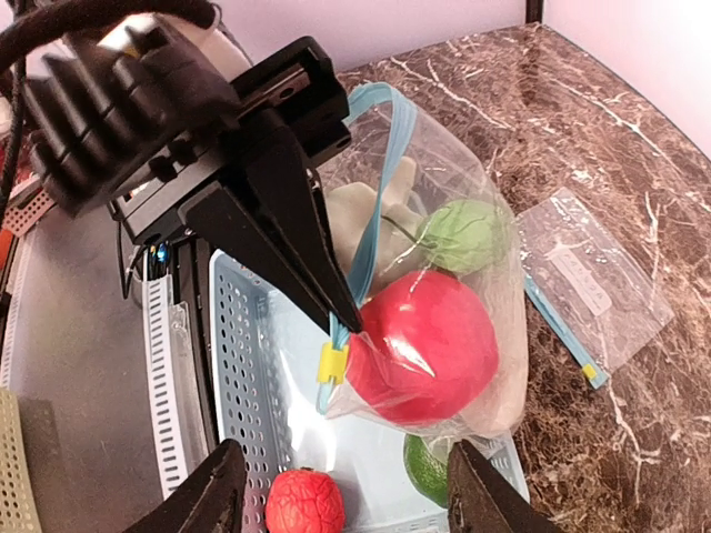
**Left/right offset of the red apple at (426, 360) with respect to the end effector? Round it.**
right 0.03 metres

**How much more forward travel do the fingers need to be level with the red apple at (426, 360)? Round it.**
0.06 metres

